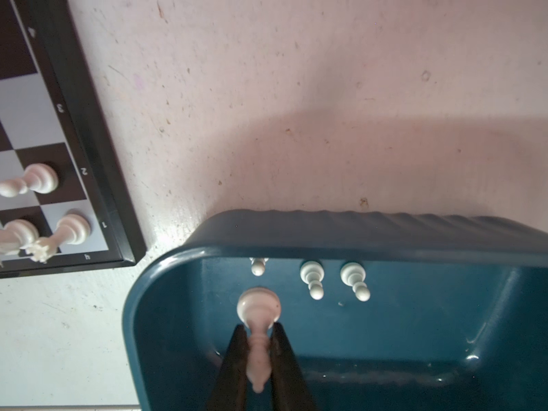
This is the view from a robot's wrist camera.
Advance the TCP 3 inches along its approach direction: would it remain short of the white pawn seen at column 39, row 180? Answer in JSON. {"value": false}
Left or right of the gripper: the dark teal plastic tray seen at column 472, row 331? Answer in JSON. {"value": "right"}
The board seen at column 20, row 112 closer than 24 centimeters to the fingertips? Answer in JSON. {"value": true}
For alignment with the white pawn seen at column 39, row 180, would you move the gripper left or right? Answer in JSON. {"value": "left"}
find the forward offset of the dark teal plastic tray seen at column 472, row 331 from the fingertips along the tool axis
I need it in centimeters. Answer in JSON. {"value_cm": 5.0}
